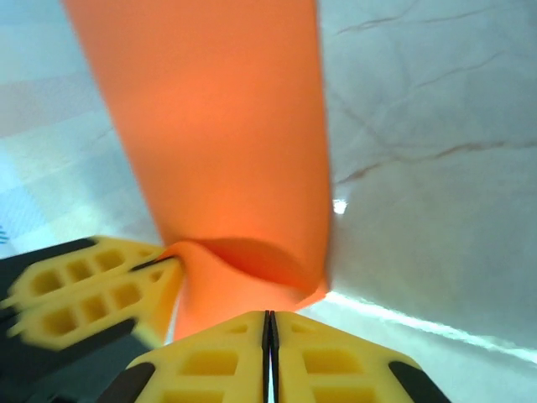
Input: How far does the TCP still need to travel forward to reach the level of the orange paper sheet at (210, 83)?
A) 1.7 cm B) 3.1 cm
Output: B)
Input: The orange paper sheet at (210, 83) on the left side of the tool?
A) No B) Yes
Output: B)
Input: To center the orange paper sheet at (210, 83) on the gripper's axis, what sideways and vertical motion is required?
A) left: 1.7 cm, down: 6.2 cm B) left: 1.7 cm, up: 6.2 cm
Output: B)
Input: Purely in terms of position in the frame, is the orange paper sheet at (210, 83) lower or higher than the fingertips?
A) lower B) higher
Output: B)
